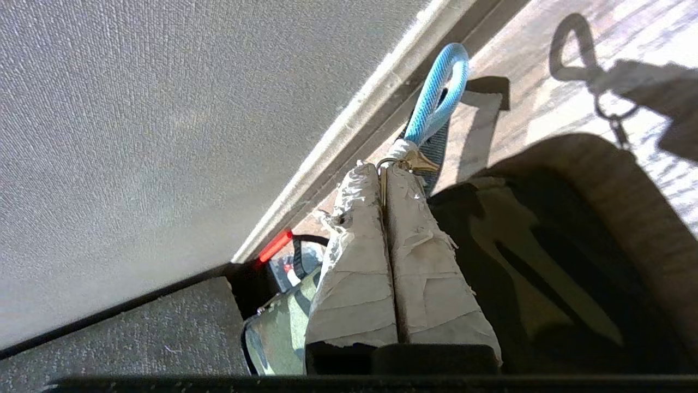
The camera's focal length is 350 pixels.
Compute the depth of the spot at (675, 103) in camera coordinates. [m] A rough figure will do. 0.20 meters, roughly.
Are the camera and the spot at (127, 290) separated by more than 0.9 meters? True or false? false
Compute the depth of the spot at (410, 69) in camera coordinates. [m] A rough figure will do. The camera is 0.26 meters from the spot at (410, 69).
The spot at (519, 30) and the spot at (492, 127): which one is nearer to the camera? It's the spot at (519, 30).
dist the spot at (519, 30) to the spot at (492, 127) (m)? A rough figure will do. roughly 0.07 meters
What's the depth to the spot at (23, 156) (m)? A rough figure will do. Its depth is about 0.18 meters.
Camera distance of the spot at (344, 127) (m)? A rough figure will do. I'd estimate 0.32 meters.
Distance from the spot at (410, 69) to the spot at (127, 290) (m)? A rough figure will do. That's roughly 0.53 meters.
